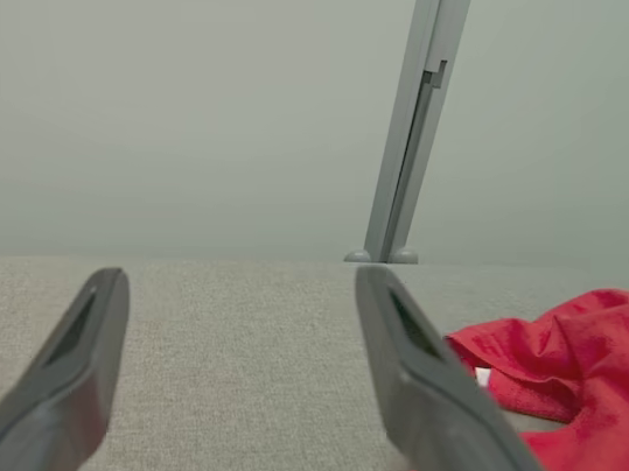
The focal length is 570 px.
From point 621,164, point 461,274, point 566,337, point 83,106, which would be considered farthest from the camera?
point 621,164

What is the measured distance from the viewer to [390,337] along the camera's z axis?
0.086 metres

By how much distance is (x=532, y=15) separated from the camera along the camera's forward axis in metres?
0.742

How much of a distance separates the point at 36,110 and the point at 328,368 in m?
0.487

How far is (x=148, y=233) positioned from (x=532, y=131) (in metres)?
0.534

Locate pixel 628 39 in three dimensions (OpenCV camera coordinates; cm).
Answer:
(40.5, -25.6, 78.1)

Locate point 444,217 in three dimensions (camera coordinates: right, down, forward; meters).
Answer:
(0.181, -0.026, 0.839)

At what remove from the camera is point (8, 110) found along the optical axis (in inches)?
24.28

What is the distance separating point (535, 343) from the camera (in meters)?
0.340

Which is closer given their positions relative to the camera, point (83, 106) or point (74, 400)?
point (74, 400)

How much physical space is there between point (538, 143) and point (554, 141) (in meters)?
0.024

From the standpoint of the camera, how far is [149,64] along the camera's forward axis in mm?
640

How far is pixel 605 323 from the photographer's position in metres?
0.313

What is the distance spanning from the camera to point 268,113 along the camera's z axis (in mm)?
701

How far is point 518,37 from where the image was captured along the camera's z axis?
749 millimetres

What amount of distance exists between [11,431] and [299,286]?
0.369 m

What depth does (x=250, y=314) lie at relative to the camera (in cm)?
38.4

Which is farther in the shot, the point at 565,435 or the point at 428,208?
the point at 428,208

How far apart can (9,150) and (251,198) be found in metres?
0.297

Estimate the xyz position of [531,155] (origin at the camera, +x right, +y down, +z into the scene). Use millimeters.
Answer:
(297, -110, 824)

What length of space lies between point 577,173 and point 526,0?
10.19 inches

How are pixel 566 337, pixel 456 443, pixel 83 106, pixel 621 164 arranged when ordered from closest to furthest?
pixel 456 443 < pixel 566 337 < pixel 83 106 < pixel 621 164

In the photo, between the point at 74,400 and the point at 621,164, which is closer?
the point at 74,400
